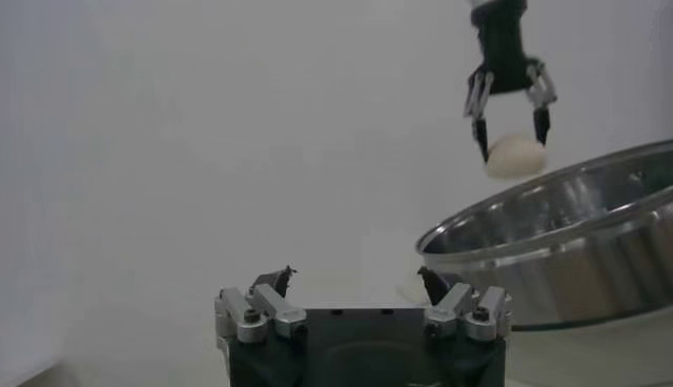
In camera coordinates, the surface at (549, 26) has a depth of 74.5 cm.
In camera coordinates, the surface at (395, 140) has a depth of 68.4 cm.
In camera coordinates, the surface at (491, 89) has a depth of 42.0 cm.
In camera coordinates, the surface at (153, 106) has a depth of 61.2 cm.
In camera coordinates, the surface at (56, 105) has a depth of 59.0 cm.
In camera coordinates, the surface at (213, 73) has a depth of 63.0 cm.
